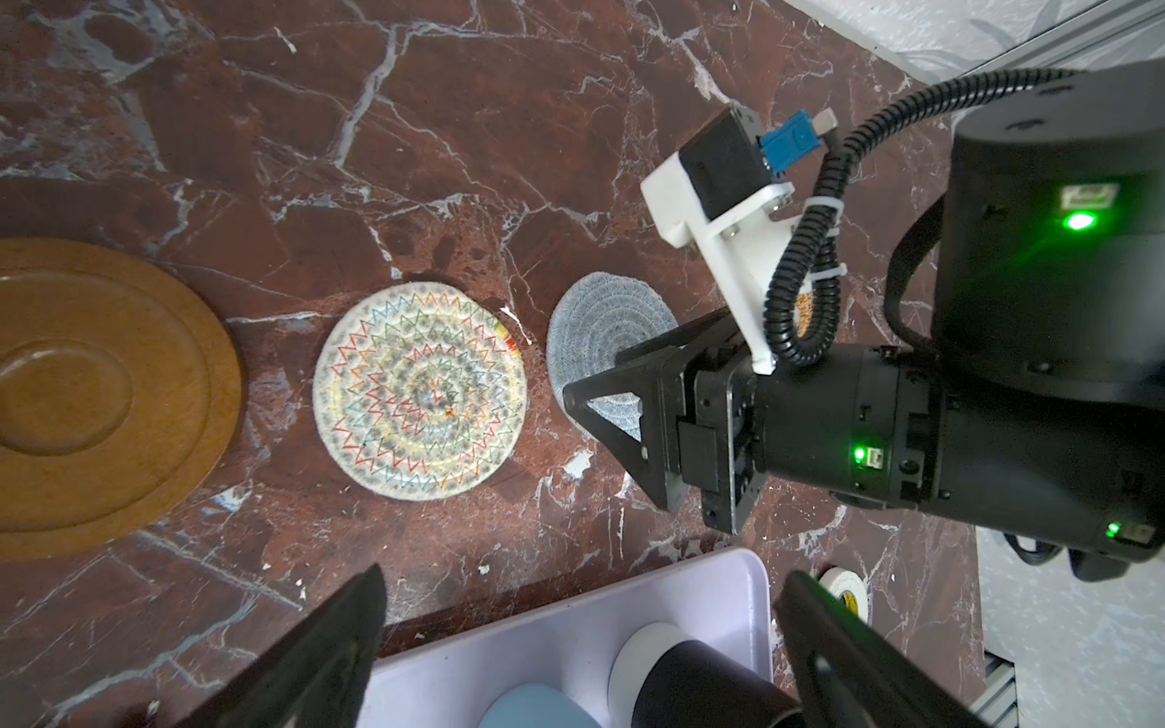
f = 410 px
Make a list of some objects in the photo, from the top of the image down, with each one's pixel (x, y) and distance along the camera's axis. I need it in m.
1. colorful woven coaster: [419, 392], 0.213 m
2. lavender plastic tray: [720, 599], 0.308 m
3. black and white cup: [663, 676], 0.232 m

